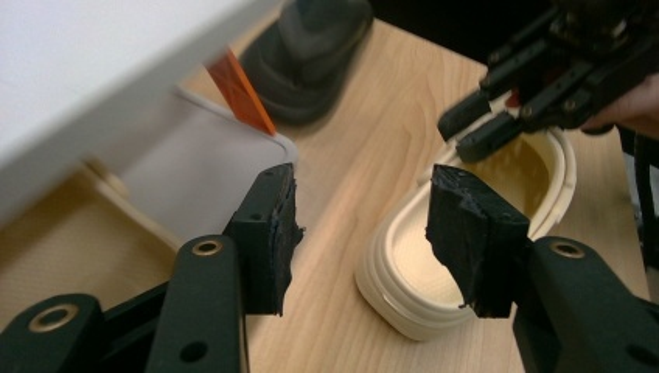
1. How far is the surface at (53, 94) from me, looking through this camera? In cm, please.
Approximately 7.8 centimetres.
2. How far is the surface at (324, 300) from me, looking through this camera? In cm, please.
Approximately 23.5 centimetres.
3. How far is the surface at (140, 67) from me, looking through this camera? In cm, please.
Approximately 8.8 centimetres.
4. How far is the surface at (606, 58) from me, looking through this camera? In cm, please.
Approximately 19.9 centimetres.
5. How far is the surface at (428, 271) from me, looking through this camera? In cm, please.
Approximately 23.8 centimetres.
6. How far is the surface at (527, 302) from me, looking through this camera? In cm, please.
Approximately 7.1 centimetres.
